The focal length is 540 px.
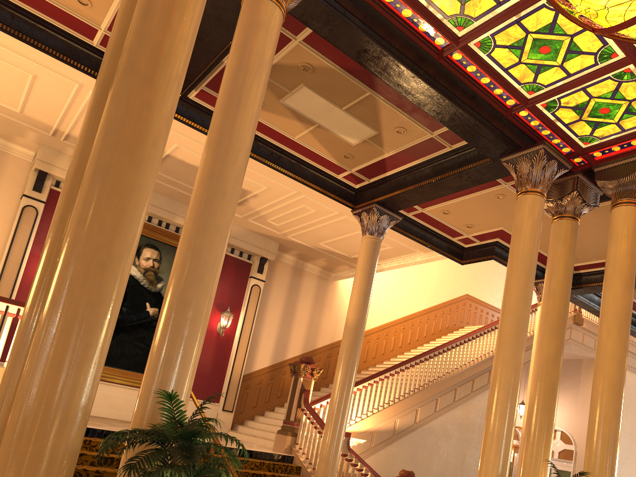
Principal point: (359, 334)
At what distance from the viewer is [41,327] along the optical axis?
2.69 m

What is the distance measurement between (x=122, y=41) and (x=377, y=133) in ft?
14.3

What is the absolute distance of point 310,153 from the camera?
8.47 meters

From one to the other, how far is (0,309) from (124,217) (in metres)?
5.36

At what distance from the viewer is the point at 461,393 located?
41.1 ft

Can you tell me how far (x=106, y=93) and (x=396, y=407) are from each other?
8.57 meters

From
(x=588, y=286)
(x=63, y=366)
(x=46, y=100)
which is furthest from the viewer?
(x=588, y=286)

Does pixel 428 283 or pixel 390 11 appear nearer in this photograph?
pixel 390 11

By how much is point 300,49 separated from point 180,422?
4838 mm

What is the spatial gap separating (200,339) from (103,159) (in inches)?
59.1

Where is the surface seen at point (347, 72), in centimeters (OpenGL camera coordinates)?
(-20, 313, -644)

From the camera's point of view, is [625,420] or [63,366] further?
[625,420]

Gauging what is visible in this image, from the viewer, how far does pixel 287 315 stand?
46.2 feet

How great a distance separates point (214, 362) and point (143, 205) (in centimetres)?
991

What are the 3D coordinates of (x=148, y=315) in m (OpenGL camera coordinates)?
(-4.57, 0.41, -11.61)

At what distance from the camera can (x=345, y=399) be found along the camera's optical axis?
8.72 meters

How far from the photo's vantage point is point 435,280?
1762 centimetres

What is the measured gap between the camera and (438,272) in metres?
17.7

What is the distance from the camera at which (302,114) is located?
7.45 metres

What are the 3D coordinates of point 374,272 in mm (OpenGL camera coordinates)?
(229, 1054, -9218)

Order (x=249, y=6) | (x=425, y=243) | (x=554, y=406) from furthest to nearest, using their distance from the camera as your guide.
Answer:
(x=425, y=243), (x=554, y=406), (x=249, y=6)

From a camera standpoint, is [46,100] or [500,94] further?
[46,100]

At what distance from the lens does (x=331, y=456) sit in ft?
28.0
